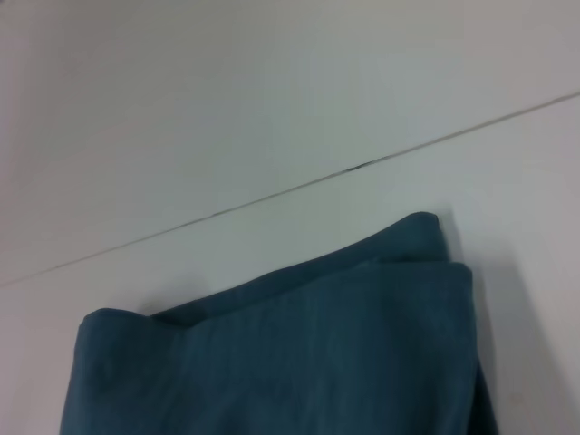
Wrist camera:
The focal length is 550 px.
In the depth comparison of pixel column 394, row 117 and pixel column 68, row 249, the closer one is pixel column 394, row 117.
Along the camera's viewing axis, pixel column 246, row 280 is 339 mm out.
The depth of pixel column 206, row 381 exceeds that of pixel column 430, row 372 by 77 mm.
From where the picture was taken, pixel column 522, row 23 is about 317 mm away.
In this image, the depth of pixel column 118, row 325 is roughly 330 mm.
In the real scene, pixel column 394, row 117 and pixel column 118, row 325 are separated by 208 mm, point to point.
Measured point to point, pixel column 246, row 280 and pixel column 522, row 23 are 220 mm apart.
